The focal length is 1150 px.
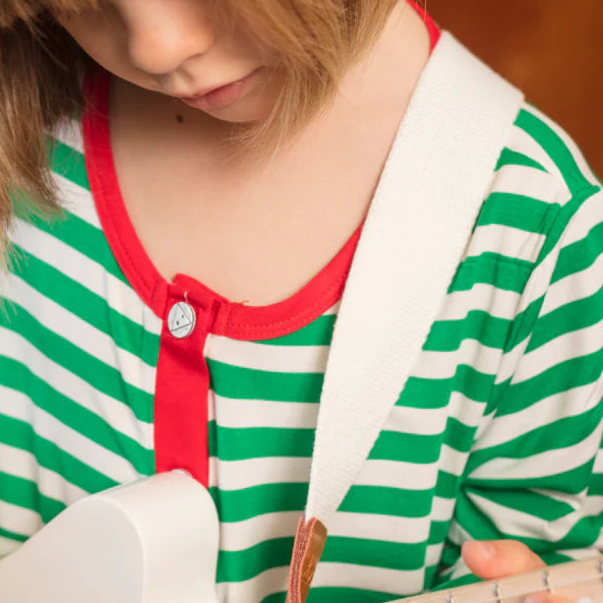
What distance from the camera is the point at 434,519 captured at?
73 centimetres

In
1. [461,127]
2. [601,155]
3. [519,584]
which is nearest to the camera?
[519,584]

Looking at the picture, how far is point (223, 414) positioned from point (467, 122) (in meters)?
0.23

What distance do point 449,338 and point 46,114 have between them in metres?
0.31

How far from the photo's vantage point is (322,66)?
63 cm

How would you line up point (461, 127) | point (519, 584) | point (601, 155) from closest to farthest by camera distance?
point (519, 584), point (461, 127), point (601, 155)

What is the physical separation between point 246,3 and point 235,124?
0.17 metres

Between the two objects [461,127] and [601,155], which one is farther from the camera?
[601,155]

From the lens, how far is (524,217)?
0.67 meters

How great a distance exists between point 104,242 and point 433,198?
22cm

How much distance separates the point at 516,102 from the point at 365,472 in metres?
0.24

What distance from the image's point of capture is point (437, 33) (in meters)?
0.73

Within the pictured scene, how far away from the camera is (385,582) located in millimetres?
737

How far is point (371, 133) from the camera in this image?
714 mm

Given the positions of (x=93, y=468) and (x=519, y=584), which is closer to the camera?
(x=519, y=584)

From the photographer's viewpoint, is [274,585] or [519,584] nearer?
[519,584]

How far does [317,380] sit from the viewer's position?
703mm

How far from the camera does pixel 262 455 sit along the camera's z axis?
718 mm

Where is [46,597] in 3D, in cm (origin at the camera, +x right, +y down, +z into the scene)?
(-16, 19, 74)

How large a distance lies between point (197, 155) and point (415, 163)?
149 mm

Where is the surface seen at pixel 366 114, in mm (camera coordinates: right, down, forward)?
(40, -116, 717)

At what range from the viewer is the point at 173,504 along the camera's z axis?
2.26 ft

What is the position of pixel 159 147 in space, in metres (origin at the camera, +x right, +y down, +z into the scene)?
(-0.09, -0.10, 0.76)
